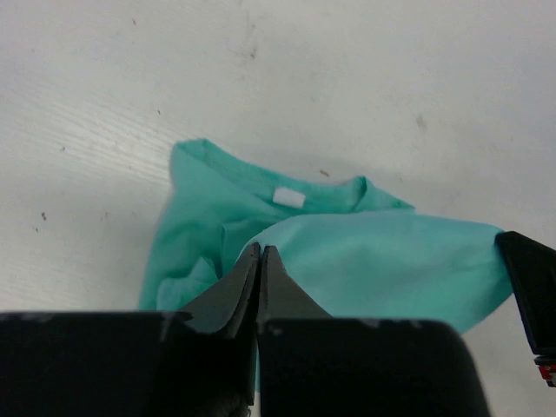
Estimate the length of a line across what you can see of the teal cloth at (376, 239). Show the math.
Physical span ≈ 25.3 cm
Edges: (160, 223), (494, 248)
Apparent span = sqrt((494 - 160)^2 + (248 - 223)^2) = 335 px
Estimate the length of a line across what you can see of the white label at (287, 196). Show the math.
Physical span ≈ 2.9 cm
Edges: (273, 193), (304, 201)
Apparent span = sqrt((304 - 273)^2 + (201 - 193)^2) = 32 px
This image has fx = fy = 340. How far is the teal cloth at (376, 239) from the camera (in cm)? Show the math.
Distance from the camera = focal length * physical span / apparent span = 340 * 25.3 / 335 = 25.7 cm
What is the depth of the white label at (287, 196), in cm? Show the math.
Distance from the camera = focal length * physical span / apparent span = 340 * 2.9 / 32 = 30.8 cm
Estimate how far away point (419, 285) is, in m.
0.244
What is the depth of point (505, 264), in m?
0.237
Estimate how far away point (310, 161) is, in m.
0.321
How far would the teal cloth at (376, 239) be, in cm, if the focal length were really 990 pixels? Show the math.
Distance from the camera = focal length * physical span / apparent span = 990 * 25.3 / 335 = 74.8 cm
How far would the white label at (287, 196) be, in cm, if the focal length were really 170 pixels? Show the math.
Distance from the camera = focal length * physical span / apparent span = 170 * 2.9 / 32 = 15.4 cm
